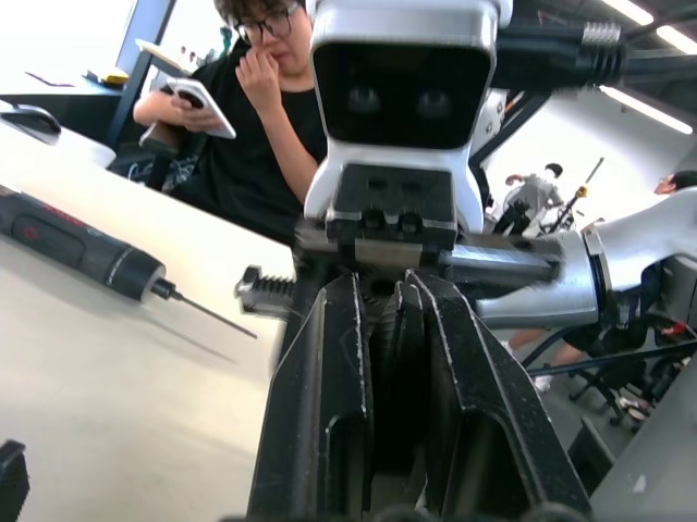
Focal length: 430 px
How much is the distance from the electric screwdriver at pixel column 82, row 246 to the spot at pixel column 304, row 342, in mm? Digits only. 330
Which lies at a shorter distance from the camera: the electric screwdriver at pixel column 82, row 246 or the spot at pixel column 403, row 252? spot at pixel column 403, row 252
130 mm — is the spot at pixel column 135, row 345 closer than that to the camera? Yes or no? No.
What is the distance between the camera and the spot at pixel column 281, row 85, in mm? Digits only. 974
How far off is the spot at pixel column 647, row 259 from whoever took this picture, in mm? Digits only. 256
